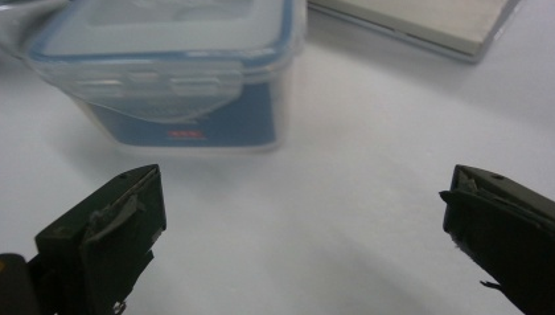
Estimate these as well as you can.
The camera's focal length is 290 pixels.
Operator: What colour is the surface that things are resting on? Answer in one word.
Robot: White
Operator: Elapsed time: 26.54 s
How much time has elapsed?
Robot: 26.54 seconds
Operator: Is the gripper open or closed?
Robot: The gripper is open.
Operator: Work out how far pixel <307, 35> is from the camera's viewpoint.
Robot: 24.2 cm.
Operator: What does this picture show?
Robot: A clear plastic container with a blue tint and a clip-on lid sits on a white surface, with part of a flat pale object behind it and two dark gripper fingers in the foreground.
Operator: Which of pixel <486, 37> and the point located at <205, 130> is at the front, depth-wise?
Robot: The point located at <205, 130>.
